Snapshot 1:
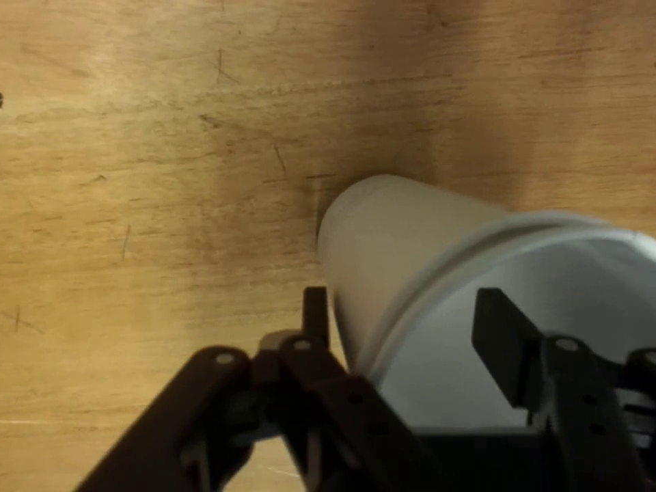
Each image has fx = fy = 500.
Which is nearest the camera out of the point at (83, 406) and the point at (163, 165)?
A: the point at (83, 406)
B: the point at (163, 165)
B: the point at (163, 165)
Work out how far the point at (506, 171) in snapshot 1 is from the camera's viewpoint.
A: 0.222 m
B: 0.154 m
A: 0.222 m
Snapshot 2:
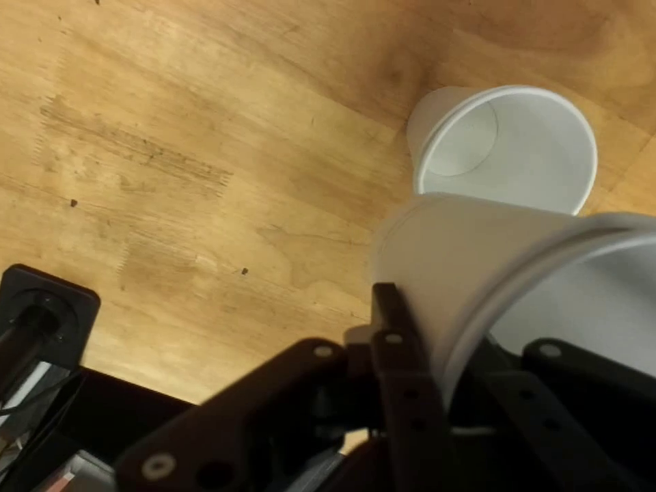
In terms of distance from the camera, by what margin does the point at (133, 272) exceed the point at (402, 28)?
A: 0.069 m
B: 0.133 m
A: 0.069 m
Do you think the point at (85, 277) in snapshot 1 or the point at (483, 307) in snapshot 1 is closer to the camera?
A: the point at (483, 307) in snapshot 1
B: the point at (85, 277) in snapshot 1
A: the point at (483, 307) in snapshot 1
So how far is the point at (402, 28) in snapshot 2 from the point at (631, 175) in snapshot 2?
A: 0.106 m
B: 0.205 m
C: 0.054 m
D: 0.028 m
B: 0.205 m
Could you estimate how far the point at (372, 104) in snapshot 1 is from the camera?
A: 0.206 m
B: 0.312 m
A: 0.206 m
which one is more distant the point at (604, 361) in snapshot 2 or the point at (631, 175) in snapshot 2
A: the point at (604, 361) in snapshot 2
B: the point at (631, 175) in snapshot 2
B: the point at (631, 175) in snapshot 2
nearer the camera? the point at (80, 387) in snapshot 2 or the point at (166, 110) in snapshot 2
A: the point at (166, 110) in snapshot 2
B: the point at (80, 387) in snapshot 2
A: the point at (166, 110) in snapshot 2
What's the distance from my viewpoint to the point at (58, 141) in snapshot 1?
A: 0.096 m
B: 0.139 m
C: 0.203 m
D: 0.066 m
C: 0.203 m
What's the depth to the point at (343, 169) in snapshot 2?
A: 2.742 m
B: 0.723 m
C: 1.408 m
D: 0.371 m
D: 0.371 m
